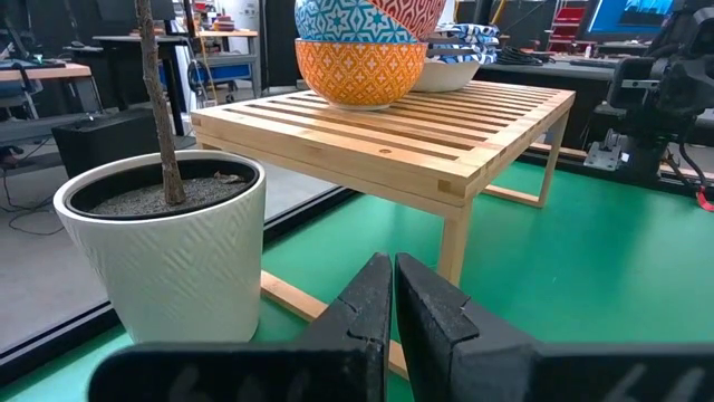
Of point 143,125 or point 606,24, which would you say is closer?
point 606,24

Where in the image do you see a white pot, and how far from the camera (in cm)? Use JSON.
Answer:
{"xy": [167, 257], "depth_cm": 21.0}

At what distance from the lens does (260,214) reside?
0.260 metres

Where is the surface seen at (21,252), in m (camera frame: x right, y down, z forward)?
(-1.685, 0.241, 1.781)

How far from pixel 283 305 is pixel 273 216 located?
6.81 inches

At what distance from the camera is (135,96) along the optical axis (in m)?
2.804

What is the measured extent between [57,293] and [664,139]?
2.074 meters

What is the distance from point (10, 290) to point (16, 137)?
914mm

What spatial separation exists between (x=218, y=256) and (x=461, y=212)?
0.152 m

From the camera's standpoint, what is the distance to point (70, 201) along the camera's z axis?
8.84 inches

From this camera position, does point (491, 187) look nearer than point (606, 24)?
Yes

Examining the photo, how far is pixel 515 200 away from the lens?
0.553m

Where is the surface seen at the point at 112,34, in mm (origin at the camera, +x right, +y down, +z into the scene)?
(-1773, -1218, 2555)

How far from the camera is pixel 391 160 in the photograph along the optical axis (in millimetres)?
208

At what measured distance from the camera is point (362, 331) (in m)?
0.061

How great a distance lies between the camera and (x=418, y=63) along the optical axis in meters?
0.308

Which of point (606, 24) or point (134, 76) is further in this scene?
point (134, 76)

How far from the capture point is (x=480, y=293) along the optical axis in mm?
362
